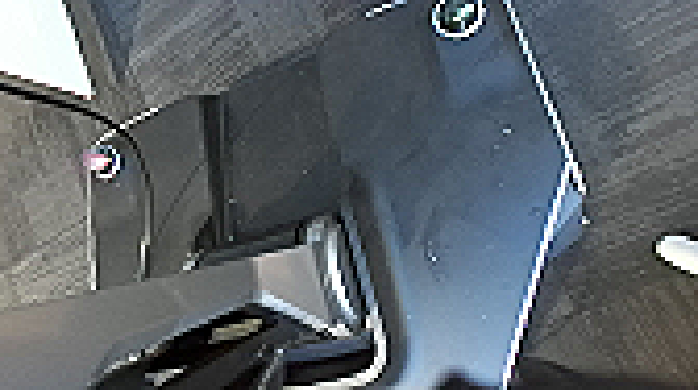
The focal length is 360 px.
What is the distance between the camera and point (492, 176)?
0.376m

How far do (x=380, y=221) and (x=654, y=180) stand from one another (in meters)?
0.498

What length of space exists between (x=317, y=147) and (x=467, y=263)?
23.3 centimetres

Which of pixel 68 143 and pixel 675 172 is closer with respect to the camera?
pixel 675 172

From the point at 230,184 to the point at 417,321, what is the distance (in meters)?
0.315

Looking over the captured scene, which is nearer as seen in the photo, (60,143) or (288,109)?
(288,109)

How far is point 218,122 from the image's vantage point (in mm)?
548

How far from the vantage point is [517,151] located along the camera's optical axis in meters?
0.371

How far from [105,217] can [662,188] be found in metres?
0.879

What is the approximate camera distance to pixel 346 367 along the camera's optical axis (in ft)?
1.267

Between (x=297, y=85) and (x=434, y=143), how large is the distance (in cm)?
22.5

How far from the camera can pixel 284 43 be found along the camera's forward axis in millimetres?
780

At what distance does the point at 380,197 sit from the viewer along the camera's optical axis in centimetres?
41.4

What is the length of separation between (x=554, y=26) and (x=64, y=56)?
1.042 m

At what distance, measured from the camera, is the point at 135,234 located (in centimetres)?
53.0

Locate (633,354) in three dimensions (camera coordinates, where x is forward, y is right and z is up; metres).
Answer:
(0.575, 0.470, -0.251)

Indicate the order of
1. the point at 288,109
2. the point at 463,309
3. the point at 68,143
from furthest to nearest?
the point at 68,143, the point at 288,109, the point at 463,309

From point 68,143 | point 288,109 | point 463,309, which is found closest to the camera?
point 463,309

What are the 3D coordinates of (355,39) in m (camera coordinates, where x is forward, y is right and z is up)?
(0.457, 0.020, 0.201)

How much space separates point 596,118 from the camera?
608 mm

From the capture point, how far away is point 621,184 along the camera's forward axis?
1.949 feet

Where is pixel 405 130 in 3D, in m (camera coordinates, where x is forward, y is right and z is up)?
(0.418, 0.076, 0.078)

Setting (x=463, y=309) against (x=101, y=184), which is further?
(x=101, y=184)
